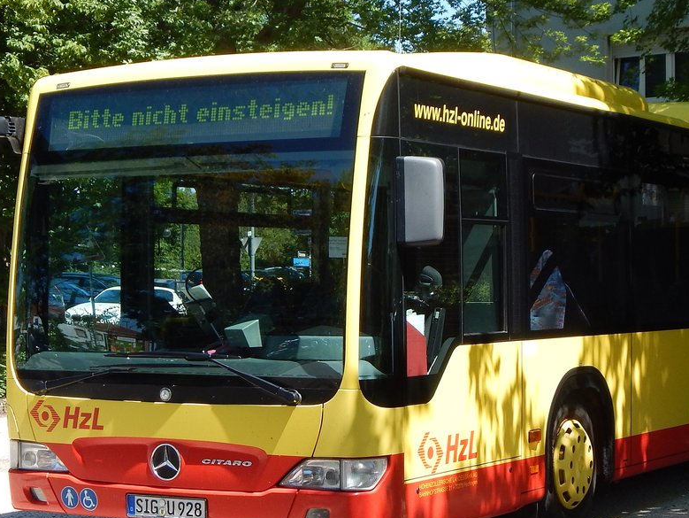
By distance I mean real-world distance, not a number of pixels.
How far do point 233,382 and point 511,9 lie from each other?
19.1 meters

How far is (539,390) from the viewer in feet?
27.4

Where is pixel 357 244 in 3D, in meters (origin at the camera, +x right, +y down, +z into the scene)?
(0.07, -0.07, 6.99)

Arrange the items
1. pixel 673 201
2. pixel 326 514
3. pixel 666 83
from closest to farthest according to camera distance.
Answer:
1. pixel 326 514
2. pixel 673 201
3. pixel 666 83

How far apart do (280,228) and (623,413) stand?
3.38m

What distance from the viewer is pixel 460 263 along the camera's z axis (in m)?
7.70

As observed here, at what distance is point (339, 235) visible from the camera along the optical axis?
7046 mm

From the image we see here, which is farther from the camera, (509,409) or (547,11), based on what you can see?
(547,11)

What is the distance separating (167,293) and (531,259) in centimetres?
228

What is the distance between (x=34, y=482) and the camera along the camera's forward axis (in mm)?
7832

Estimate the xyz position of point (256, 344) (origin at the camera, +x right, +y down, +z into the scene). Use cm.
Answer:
(-46, 44, 719)

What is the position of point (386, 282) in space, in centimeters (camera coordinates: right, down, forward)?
(21, 12, 707)

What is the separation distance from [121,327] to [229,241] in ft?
2.63

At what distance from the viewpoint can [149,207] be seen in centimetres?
762

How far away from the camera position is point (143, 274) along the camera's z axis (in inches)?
298

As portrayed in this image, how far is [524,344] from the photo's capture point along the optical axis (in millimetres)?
8234

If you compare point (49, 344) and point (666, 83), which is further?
point (666, 83)

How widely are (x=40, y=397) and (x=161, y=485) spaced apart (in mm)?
943

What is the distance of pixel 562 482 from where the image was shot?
869cm

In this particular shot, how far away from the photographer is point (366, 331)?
6983mm

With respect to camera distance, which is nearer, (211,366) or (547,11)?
(211,366)

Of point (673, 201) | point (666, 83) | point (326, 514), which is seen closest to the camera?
point (326, 514)

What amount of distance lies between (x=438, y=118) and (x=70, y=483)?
113 inches
